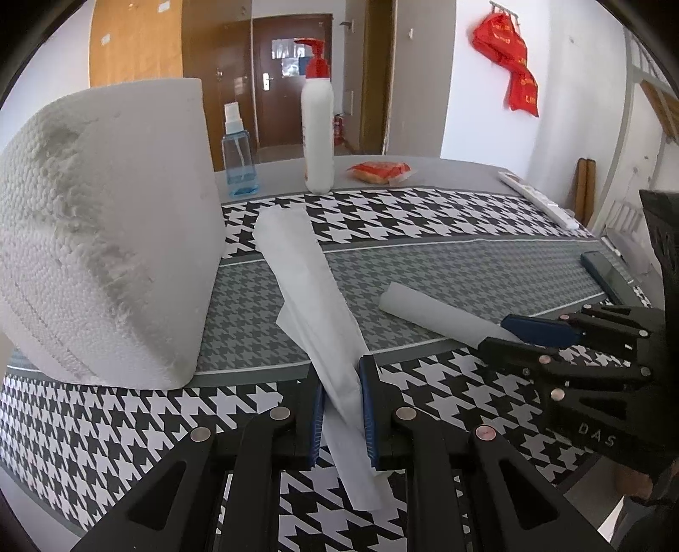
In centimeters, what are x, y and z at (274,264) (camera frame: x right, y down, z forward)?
(-2.9, -1.3, 11.0)

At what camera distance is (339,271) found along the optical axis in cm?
20.8

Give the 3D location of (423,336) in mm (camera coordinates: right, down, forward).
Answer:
(54, 27, 165)

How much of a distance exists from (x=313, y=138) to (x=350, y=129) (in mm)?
3095

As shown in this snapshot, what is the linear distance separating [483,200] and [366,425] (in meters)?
0.367

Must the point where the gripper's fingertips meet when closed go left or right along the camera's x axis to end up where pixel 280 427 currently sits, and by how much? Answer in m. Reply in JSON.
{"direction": "left", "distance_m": 0.019}

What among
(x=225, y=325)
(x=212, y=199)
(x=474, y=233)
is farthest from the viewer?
(x=474, y=233)

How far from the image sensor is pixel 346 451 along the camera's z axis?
0.100 m

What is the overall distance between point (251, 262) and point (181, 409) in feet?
0.440

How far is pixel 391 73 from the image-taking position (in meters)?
1.407

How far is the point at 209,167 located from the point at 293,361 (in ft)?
0.567

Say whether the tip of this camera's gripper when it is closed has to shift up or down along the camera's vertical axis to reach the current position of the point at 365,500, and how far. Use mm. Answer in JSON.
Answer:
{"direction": "down", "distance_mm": 55}

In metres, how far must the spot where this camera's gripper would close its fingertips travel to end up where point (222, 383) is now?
0.074

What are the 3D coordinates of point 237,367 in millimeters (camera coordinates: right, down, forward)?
(-63, 44, 146)

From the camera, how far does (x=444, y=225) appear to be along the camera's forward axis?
0.871 ft

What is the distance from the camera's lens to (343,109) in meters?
2.864

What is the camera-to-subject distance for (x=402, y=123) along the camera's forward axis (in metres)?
1.484

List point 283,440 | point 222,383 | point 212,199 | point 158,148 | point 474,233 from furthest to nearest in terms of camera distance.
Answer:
point 474,233 → point 212,199 → point 222,383 → point 158,148 → point 283,440

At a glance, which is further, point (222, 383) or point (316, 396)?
point (222, 383)

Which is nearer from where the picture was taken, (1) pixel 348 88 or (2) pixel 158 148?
(2) pixel 158 148

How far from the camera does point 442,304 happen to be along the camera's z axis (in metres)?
0.172

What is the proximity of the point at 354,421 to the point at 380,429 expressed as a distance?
2.9 centimetres

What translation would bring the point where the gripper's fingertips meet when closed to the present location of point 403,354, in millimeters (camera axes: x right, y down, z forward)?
(39, 2, 25)

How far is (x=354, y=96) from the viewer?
2.327m

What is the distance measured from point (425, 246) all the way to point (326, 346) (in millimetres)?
172

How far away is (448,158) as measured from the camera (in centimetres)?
118.1

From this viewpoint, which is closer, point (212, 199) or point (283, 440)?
point (283, 440)
